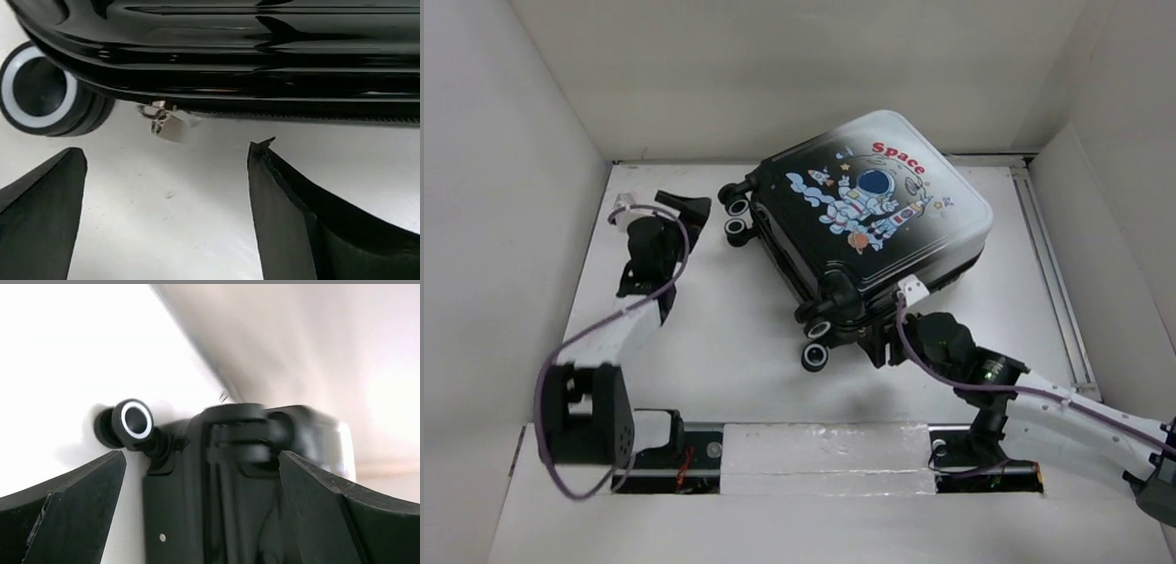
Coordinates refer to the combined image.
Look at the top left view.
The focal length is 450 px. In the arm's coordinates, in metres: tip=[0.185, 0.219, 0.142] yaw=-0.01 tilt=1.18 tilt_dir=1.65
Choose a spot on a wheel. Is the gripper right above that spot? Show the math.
Wheel: pixel (43, 92)
Going straight down, the gripper lands at: (221, 189)
Error right in the picture ≈ -0.096 m
Error up in the picture ≈ 0.054 m
Picture right, in the arm's axes = (cos(yaw), sin(yaw)) = (cos(-0.01), sin(-0.01)) = (1.000, -0.010)
Picture up, in the arm's axes = (-sin(yaw), cos(yaw)) = (0.010, 1.000)
Move = error right × picture right + error up × picture up = -0.096 × (1.000, -0.010) + 0.054 × (0.010, 1.000) = (-0.095, 0.055) m
Target = tip + move = (0.185, 0.219) + (-0.095, 0.055) = (0.090, 0.274) m
Distance to move = √((-0.095)² + 0.055²) = 0.110 m
Lined up (within 0.02 m)? 0.110 ≥ 0.02, so no
